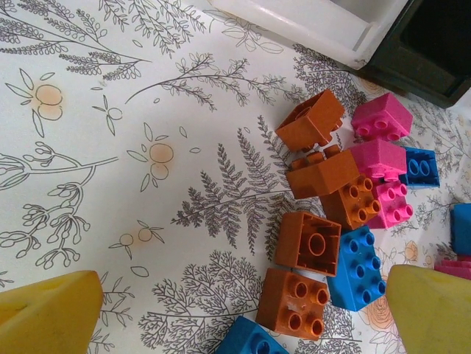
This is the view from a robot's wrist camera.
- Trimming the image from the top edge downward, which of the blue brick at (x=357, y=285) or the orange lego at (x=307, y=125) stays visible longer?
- The blue brick
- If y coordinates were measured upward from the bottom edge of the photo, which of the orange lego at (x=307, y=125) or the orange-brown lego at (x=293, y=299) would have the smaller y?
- The orange-brown lego
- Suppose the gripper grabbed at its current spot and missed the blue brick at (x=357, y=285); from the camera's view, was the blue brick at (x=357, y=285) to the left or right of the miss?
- Right
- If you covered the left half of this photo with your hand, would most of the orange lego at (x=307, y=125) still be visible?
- Yes
